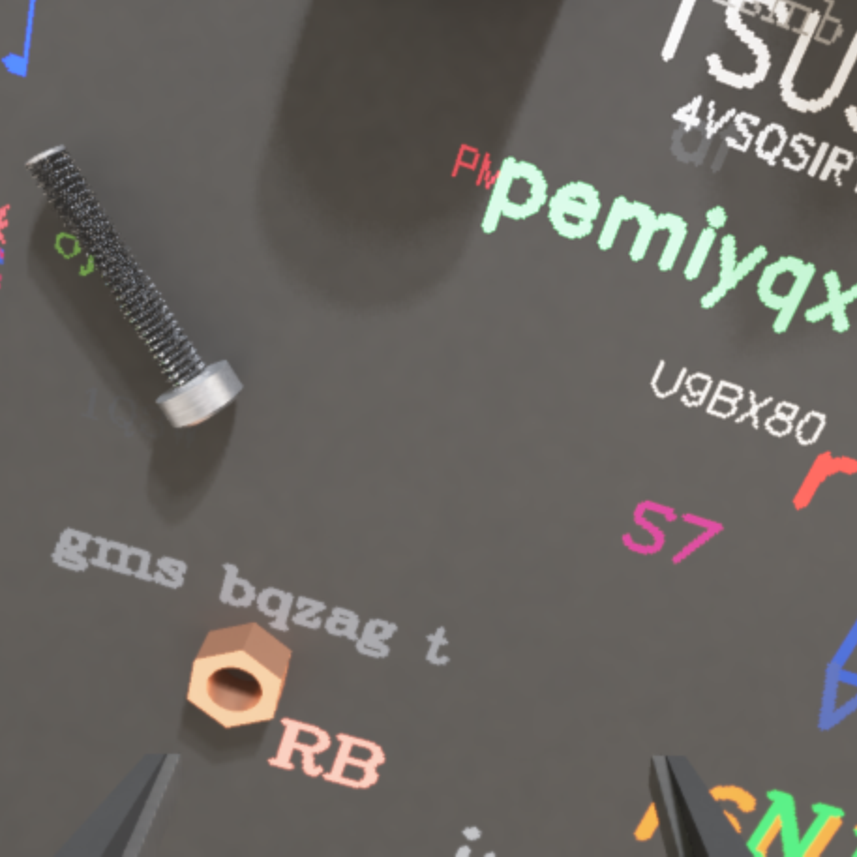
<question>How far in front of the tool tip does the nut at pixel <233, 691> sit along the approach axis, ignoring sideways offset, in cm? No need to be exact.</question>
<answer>6 cm more.</answer>
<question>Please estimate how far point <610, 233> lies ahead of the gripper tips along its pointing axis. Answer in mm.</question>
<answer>Approx. 62 mm.</answer>
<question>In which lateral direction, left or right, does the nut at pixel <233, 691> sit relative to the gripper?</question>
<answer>Left, that's it.</answer>
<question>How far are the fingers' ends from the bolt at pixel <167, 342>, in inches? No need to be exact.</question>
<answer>roughly 3 in</answer>
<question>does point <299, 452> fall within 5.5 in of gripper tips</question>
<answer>yes</answer>
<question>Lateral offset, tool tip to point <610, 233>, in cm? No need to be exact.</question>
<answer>About 3 cm right.</answer>
